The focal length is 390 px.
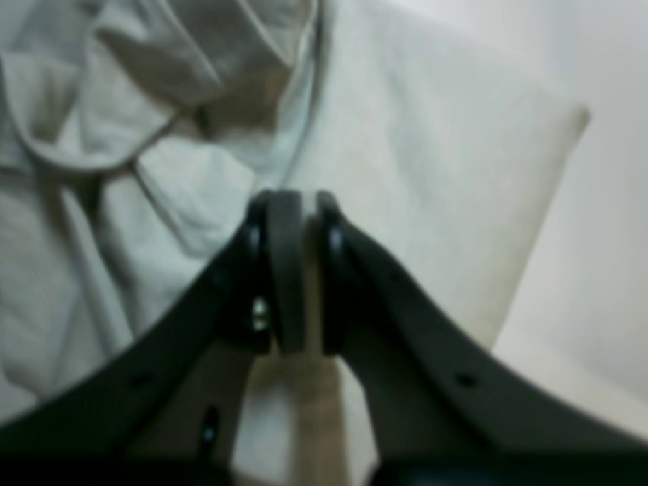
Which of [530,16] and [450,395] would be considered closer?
[450,395]

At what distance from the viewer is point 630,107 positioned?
0.660 ft

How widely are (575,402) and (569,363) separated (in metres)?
0.020

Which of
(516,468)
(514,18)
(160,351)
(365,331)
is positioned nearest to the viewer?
(516,468)

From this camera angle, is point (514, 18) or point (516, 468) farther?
point (514, 18)

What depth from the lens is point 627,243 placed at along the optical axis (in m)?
0.201

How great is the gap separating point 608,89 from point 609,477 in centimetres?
22.1

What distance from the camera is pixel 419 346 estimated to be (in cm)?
6.4

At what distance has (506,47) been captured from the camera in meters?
0.192

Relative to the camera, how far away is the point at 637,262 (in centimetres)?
20.2

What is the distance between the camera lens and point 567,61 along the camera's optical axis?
7.72 inches

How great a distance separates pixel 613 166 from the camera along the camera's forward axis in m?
0.200

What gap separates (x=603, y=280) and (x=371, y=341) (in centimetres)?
17.5

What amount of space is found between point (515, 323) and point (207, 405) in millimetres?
169

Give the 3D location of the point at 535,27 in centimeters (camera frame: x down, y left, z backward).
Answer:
(-10.5, -10.3, -19.4)

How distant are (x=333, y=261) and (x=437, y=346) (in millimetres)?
36

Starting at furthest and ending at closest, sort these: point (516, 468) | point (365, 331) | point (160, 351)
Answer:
1. point (365, 331)
2. point (160, 351)
3. point (516, 468)

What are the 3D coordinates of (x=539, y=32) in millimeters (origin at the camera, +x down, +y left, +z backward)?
(-103, -105, -194)

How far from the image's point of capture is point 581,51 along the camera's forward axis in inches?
7.77

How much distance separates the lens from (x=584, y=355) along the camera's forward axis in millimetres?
199

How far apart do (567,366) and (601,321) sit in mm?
28

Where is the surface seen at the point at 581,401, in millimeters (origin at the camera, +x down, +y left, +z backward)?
(80, -129, -198)

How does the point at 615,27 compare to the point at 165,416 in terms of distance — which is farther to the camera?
the point at 615,27
